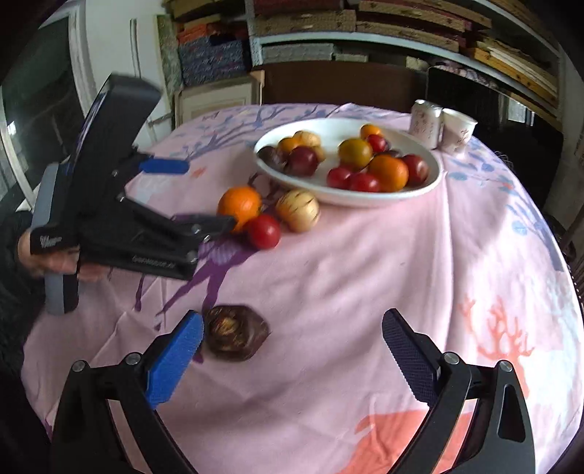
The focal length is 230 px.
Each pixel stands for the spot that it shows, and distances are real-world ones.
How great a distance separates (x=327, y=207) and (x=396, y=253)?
0.088 metres

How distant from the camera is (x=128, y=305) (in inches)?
6.68

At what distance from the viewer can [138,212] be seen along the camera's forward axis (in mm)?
125

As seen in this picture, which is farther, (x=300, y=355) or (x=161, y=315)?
(x=161, y=315)

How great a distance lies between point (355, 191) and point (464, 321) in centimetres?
16.1

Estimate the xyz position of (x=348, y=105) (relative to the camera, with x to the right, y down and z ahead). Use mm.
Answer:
(156, -409, 535)

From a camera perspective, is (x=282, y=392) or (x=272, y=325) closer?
(x=282, y=392)

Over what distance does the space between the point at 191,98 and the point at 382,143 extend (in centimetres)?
141.1

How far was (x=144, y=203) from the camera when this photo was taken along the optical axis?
0.941ft

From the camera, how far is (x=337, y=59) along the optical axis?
2.812ft

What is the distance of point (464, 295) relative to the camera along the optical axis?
14.9 centimetres

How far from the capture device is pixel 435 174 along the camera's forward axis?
0.228 meters

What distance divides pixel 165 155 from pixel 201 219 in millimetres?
368

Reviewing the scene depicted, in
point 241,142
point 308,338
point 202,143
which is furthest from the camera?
point 202,143

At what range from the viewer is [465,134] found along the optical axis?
28.3cm

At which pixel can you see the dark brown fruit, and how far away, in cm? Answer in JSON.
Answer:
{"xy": [233, 332], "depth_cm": 13.6}

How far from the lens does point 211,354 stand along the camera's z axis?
5.58 inches

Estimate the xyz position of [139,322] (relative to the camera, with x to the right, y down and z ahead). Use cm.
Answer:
(-13.7, 6.5, 15.8)
